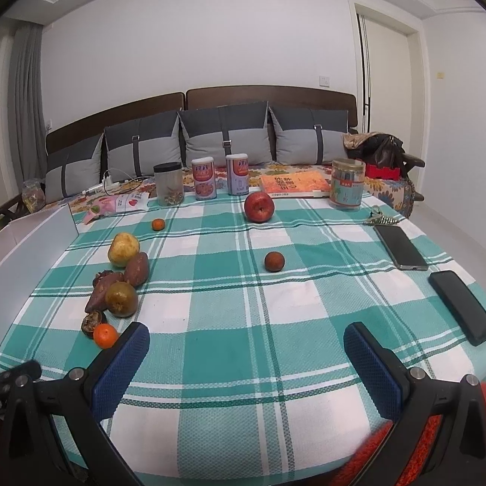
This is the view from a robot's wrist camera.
Input: Someone ordered these by distance from the lens, farthest first: the small orange at (105, 335), then the book. Is that correct or wrong?
Output: wrong
Input: In a mirror-image copy of this photo, is the red apple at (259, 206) to the left or right of the small orange at (105, 335)?
Output: left
Input: If paper is unrolled rightward across the image from beyond both, which of the phone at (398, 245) or the book vanishes under it second?
Output: the phone
Input: If a push sent the phone sliding away from the small orange at (105, 335), which direction would it head from the camera's viewpoint, left or right?
Output: right
Input: Scanning the photo from its right edge to its left, does the centre come after or before the jar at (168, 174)?
Output: before
Input: If a function returns true when its first argument is nearer the camera, does `check(the small orange at (105, 335), the phone)` return true?
Output: yes
